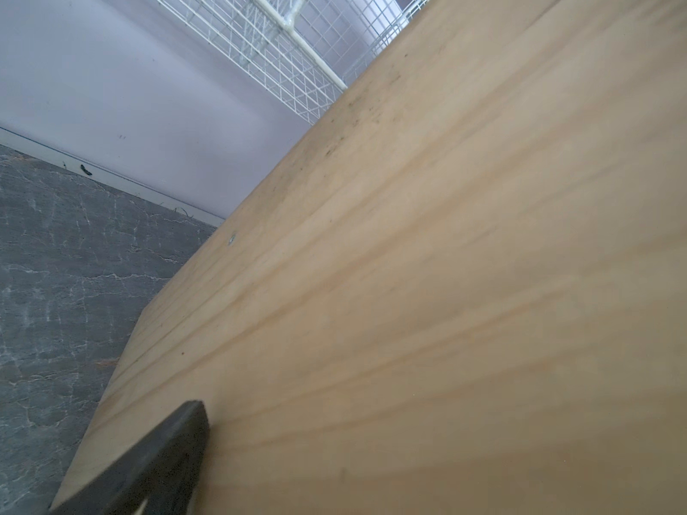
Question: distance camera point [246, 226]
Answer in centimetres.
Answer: About 15.2cm.

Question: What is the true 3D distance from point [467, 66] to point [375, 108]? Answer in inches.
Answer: It comes to 1.4in.

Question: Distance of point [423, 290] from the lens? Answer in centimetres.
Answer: 5.7cm, roughly.

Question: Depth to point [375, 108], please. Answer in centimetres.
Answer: I'd estimate 10.5cm.

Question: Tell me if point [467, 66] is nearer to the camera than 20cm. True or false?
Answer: True.

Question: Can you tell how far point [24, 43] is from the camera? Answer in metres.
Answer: Around 0.257m.

